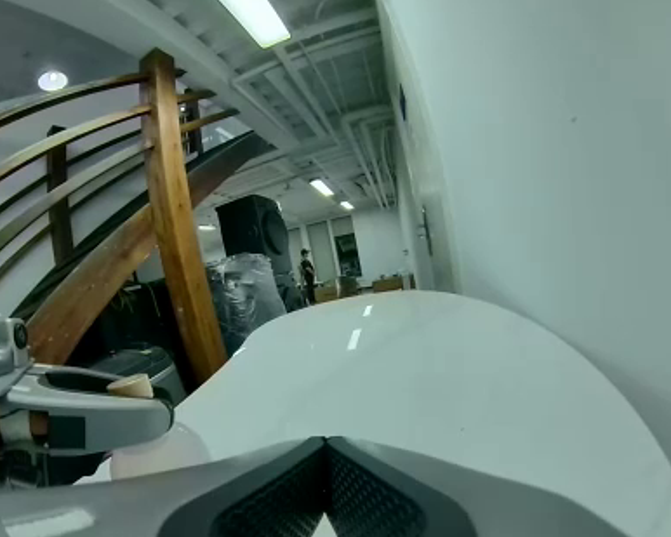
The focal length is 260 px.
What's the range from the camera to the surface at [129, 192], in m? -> About 2.247 m.
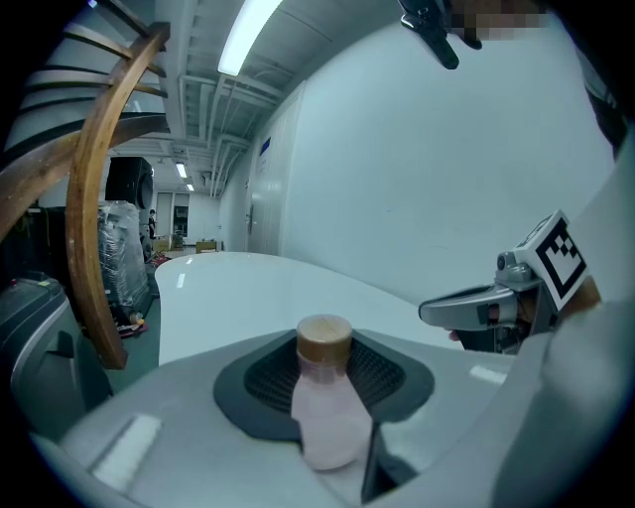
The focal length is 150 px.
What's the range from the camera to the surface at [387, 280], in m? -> About 0.435 m.
